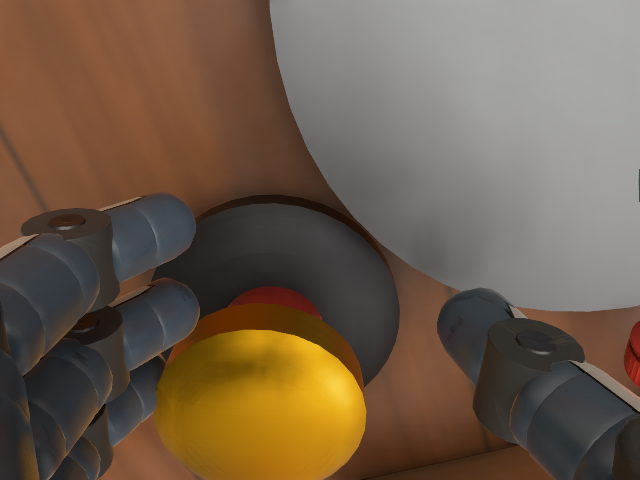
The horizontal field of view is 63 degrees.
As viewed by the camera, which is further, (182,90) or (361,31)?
(182,90)

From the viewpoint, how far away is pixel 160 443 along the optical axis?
214 millimetres

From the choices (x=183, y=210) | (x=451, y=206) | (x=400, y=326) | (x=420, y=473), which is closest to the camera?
(x=183, y=210)

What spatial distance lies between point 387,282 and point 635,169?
0.254 feet

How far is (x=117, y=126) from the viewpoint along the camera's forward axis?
160mm

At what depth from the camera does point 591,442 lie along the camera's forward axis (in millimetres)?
90

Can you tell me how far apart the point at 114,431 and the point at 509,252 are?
115 millimetres

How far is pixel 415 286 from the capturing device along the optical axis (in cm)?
18.3

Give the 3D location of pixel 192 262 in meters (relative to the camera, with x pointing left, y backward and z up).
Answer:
(0.040, -0.164, -0.007)

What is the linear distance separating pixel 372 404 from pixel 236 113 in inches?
4.79

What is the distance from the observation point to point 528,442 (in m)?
0.101

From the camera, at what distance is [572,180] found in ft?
0.472

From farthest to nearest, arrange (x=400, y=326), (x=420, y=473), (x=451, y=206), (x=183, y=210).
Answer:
(x=420, y=473)
(x=400, y=326)
(x=451, y=206)
(x=183, y=210)

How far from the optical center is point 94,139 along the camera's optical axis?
0.530ft

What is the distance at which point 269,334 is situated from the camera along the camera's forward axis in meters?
0.126

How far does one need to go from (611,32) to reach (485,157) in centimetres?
4.1

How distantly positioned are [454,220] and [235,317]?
0.219ft

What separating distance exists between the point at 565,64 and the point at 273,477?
13.1cm

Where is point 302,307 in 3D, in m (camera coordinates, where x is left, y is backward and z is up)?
(0.005, -0.162, -0.021)

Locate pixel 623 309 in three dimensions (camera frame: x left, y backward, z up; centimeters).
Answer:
(-10.8, -18.7, -2.5)

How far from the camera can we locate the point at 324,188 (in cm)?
16.8

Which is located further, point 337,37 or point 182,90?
point 182,90

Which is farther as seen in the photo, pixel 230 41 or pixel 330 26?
pixel 230 41
